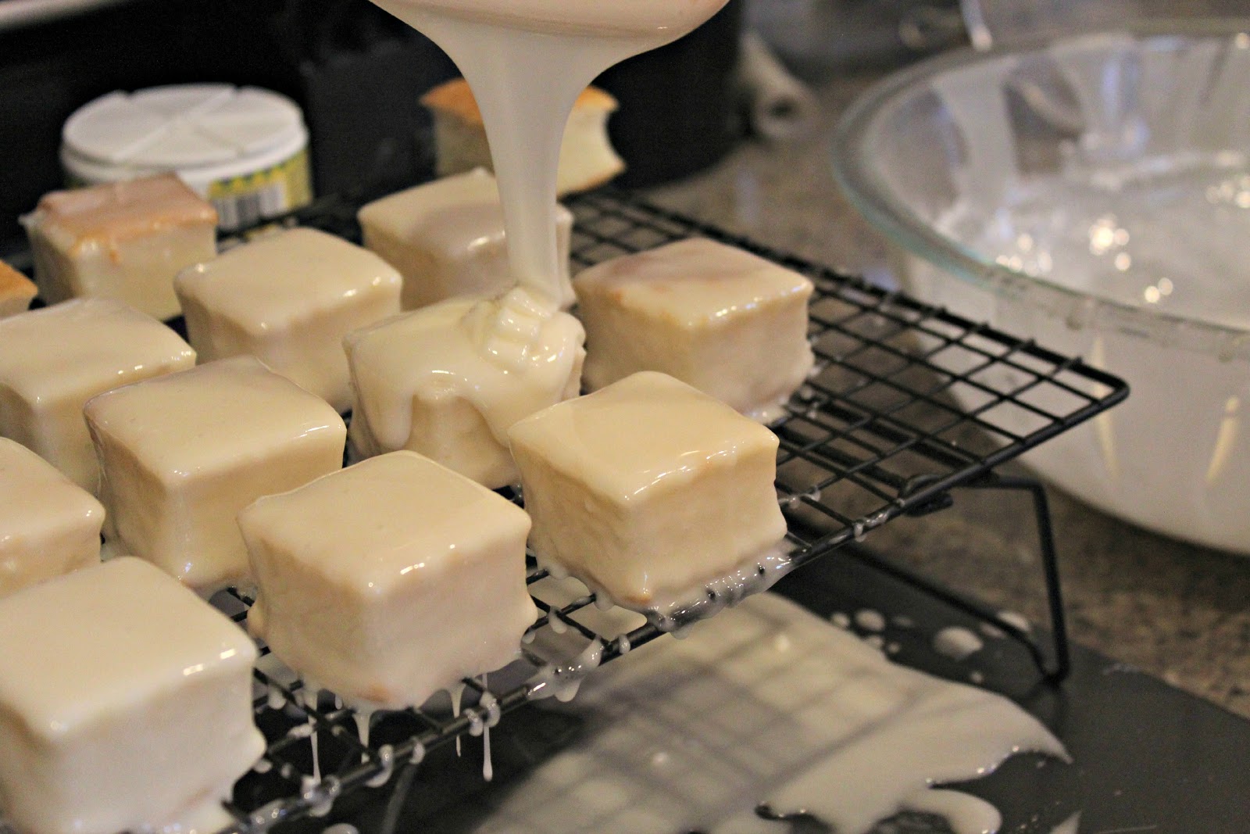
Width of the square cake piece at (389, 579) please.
5 centimetres or so.

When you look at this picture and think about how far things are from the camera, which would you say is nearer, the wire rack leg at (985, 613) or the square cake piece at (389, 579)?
It looks like the square cake piece is nearer.

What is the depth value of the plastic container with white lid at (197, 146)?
57 centimetres or so.

